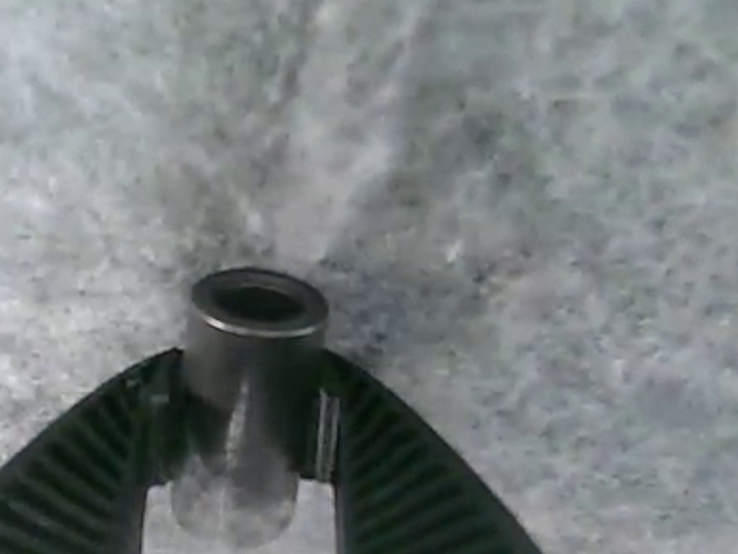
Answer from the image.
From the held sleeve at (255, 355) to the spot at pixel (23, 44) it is 5 cm.
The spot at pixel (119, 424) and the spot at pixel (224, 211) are 3 cm apart.
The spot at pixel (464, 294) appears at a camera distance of 13 cm.
